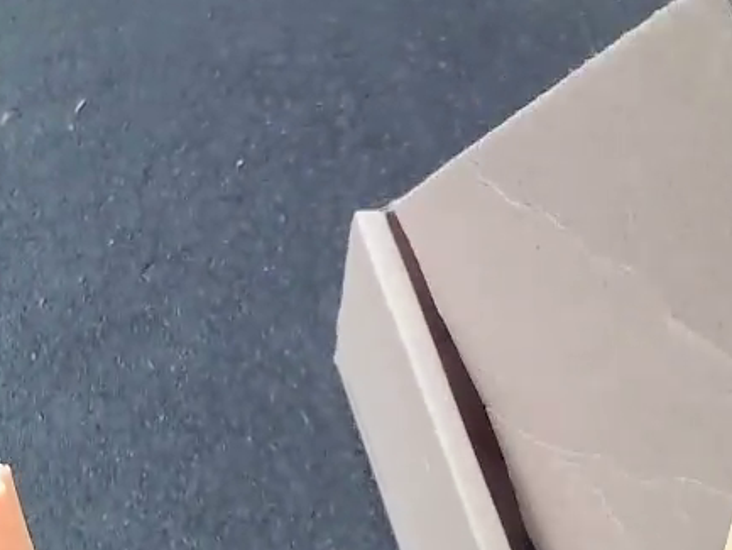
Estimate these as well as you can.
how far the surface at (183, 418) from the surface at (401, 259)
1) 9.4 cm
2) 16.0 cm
1
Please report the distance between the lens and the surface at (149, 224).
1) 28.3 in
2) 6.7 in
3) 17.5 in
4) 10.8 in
4
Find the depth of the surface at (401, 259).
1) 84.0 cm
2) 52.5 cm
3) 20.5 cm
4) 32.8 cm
3
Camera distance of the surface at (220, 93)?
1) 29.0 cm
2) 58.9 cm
1
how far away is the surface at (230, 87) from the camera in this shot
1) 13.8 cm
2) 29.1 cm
2
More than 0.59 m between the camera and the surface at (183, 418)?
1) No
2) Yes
1
